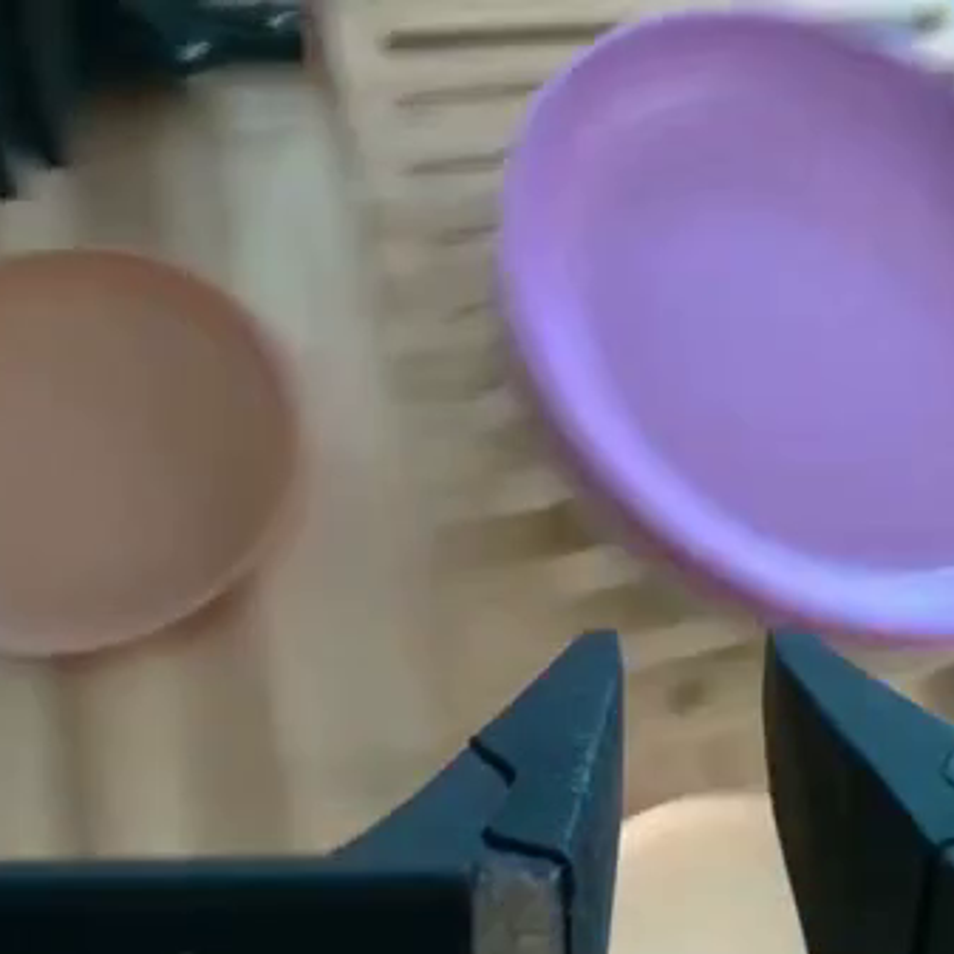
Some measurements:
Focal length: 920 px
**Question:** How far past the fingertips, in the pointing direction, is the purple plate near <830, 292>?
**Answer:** approx. 6.9 in

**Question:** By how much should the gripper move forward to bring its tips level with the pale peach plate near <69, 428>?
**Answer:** approx. 11.8 in

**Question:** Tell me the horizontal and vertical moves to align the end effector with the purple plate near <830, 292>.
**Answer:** 2.1 in to the right, 0.8 in up

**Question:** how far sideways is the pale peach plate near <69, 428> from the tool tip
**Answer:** 10.0 in to the left

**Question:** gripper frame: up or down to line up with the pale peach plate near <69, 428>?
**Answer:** down

